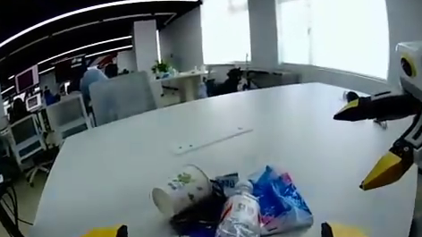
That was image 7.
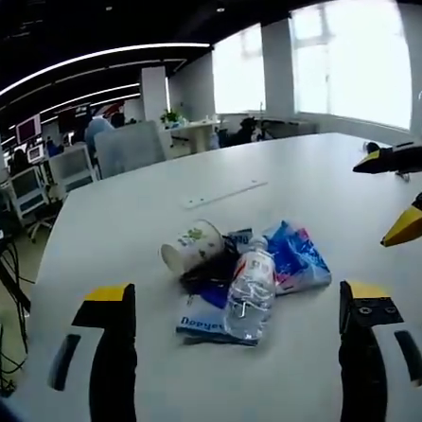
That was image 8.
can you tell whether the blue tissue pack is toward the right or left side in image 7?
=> right
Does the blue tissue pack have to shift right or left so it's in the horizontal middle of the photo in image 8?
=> left
